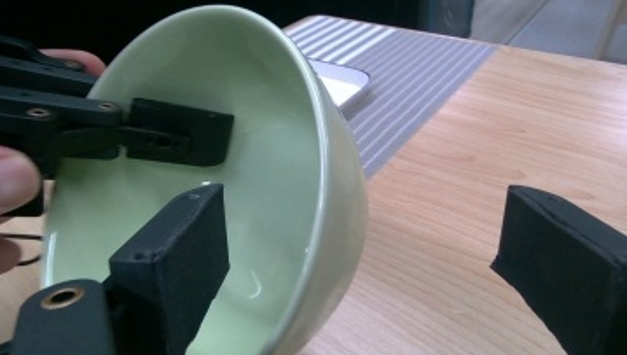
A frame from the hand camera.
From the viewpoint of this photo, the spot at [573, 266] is 3 inches away.
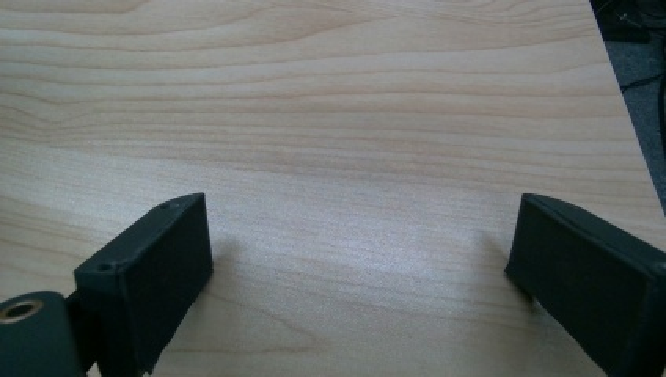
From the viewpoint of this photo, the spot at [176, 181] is 4 inches away.
